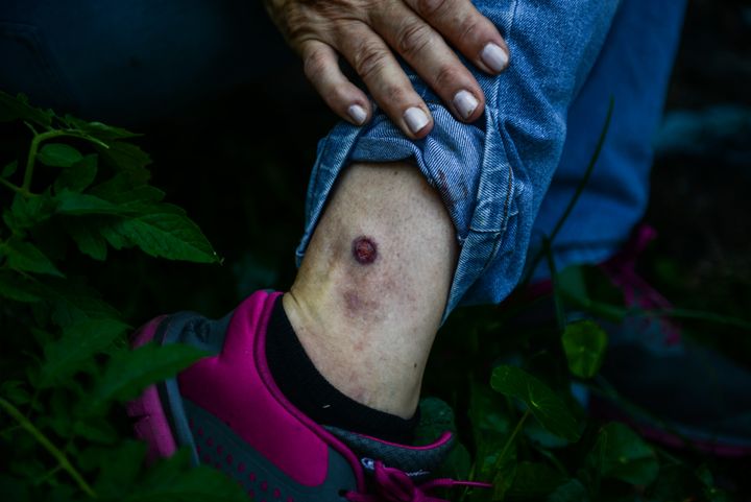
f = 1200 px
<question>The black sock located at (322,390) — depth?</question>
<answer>57.9 cm</answer>
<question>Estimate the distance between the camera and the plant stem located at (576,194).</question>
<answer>71.8 cm</answer>
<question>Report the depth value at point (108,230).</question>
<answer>55.3 cm</answer>
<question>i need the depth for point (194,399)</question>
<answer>58.9 cm</answer>
